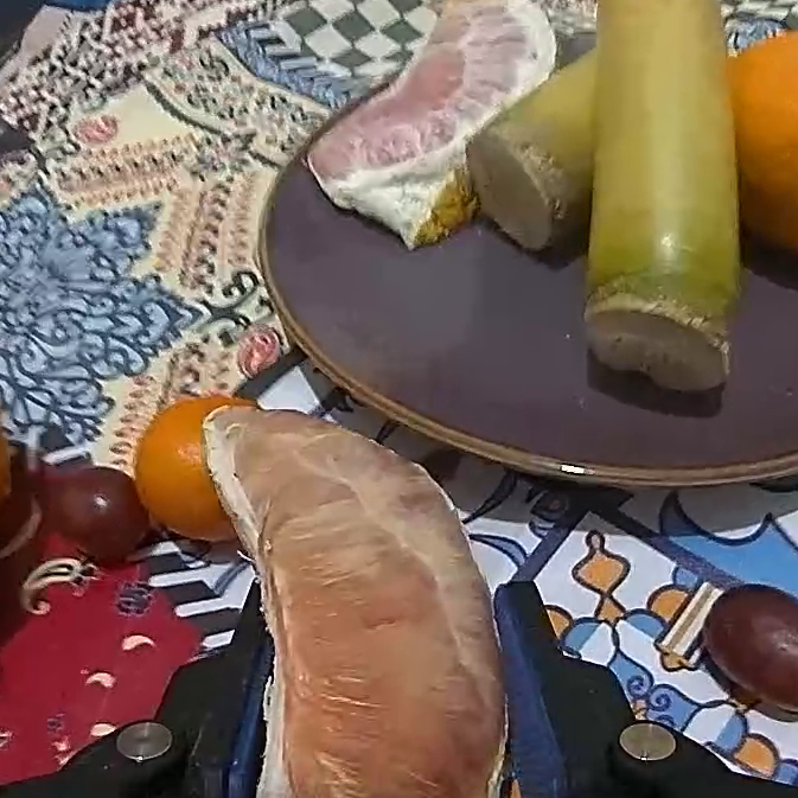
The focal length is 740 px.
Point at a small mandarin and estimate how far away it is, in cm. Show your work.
Location: (172, 478)
Edges: (179, 538), (200, 394)
Size in pixels = sqrt((200 - 179)^2 + (538 - 394)^2) = 146 px
Physical size ≈ 3.0 cm
Depth = focal length * physical size / size in pixels = 740 * 3.0 / 146 = 15.2 cm
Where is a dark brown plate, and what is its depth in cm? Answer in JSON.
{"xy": [445, 330], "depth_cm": 17.6}
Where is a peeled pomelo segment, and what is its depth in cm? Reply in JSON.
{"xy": [362, 591], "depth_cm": 10.1}
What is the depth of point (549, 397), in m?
0.16
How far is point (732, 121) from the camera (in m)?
0.14
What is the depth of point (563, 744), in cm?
7.8
